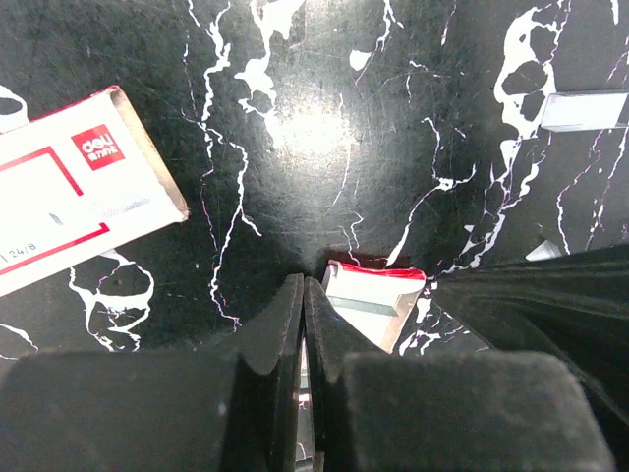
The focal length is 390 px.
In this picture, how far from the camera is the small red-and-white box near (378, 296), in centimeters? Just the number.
15.3
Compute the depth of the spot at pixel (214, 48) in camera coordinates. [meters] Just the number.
0.105
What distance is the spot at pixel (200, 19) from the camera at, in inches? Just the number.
4.0
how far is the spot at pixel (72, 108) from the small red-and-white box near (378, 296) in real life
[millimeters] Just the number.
118
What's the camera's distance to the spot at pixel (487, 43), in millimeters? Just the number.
123
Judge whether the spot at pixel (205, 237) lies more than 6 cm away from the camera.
yes
